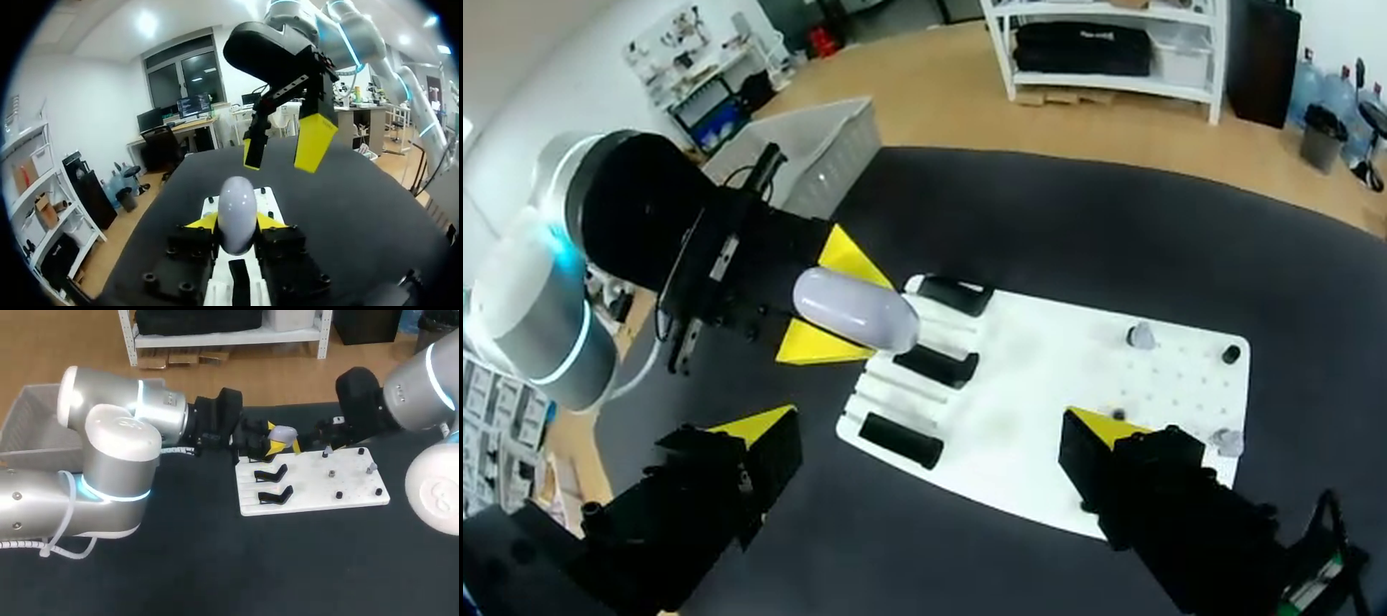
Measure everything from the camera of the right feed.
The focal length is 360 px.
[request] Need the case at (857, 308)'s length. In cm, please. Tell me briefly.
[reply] End to end, the case at (857, 308) spans about 5.1 cm.
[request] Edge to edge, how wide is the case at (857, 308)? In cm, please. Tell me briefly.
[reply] Edge to edge, the case at (857, 308) spans 2.3 cm.
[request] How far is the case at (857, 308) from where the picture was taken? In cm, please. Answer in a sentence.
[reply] The camera's distance to the case at (857, 308) comes out to 12.8 cm.
